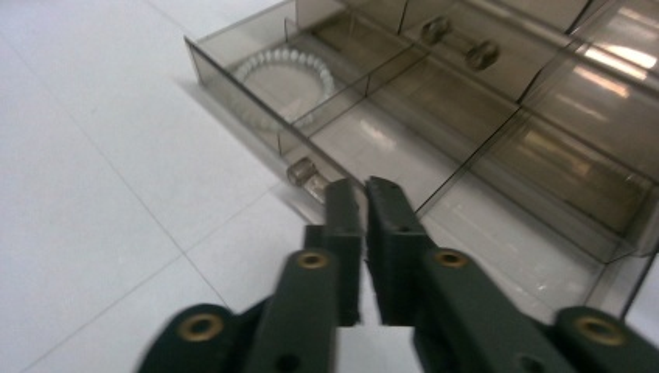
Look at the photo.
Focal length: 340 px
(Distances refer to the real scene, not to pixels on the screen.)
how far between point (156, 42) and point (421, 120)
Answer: 7.2 in
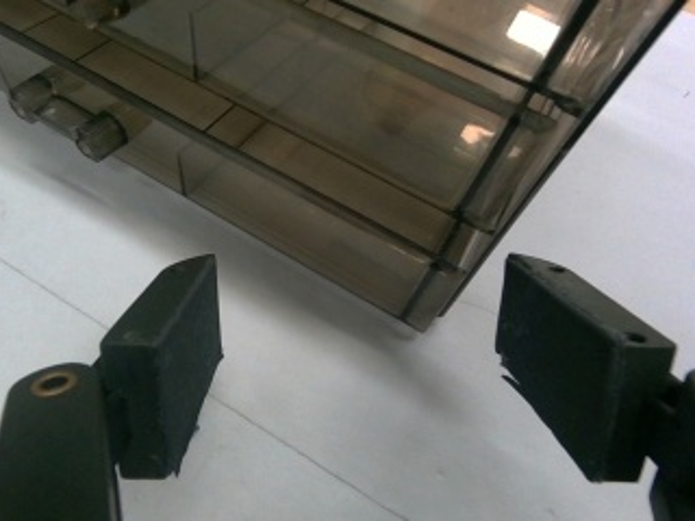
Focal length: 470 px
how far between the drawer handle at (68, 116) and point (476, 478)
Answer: 5.6 in
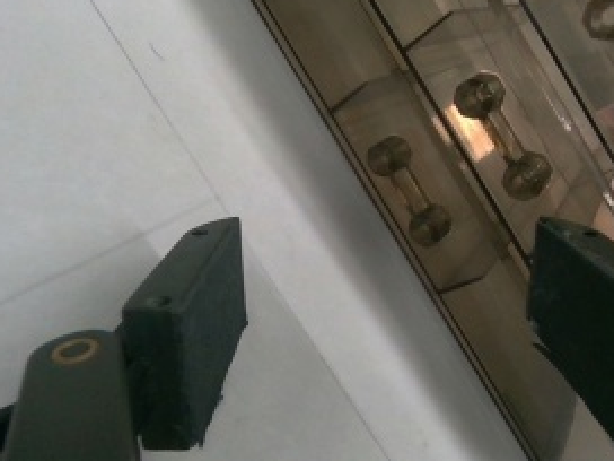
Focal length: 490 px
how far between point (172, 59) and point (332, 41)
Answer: 2.0 in
